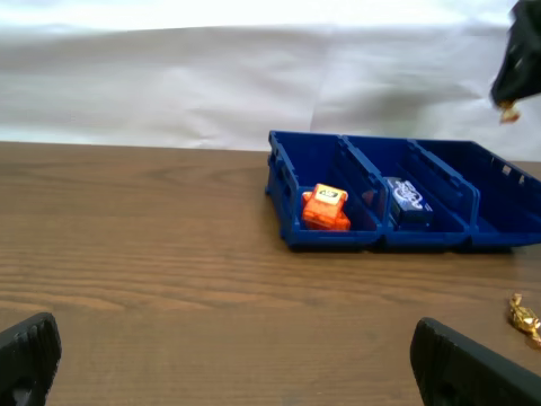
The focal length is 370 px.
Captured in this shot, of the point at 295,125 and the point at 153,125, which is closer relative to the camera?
the point at 153,125

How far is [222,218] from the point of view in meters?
0.446

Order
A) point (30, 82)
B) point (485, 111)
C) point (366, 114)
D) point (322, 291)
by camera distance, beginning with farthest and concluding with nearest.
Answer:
point (485, 111)
point (366, 114)
point (30, 82)
point (322, 291)

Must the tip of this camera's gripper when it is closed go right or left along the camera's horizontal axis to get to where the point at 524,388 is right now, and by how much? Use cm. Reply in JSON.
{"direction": "right", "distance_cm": 5.3}

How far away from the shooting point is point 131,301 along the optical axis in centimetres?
31.1

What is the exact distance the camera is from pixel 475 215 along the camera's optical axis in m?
0.418

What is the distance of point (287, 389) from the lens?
26.7 centimetres

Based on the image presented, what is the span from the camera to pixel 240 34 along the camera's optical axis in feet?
1.745

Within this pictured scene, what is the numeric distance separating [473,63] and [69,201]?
644 mm

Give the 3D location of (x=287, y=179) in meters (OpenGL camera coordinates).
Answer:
(0.018, 0.025, -0.403)

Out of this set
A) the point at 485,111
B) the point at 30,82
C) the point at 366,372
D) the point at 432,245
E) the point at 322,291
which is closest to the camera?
the point at 366,372

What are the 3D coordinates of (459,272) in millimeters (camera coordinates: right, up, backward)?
(203, -75, -421)

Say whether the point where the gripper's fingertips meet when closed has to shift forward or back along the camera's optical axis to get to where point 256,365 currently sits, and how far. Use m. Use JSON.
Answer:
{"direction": "forward", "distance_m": 0.183}

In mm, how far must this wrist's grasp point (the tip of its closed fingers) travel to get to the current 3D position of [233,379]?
195

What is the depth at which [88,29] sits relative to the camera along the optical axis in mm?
494

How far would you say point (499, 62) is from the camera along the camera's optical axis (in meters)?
0.631

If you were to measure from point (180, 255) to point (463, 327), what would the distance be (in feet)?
0.898

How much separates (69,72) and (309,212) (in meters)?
0.418

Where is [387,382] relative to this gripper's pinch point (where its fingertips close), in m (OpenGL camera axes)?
(0.098, -0.100, -0.190)

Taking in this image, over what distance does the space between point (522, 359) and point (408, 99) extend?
0.430 meters

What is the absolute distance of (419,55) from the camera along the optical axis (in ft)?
1.960

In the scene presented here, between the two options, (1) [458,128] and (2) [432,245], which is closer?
(2) [432,245]

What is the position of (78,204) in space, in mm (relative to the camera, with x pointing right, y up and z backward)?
(-236, -2, -425)

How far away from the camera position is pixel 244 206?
1.555ft

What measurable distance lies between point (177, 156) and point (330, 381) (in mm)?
417

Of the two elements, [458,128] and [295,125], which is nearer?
[295,125]

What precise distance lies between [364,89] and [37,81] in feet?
1.682
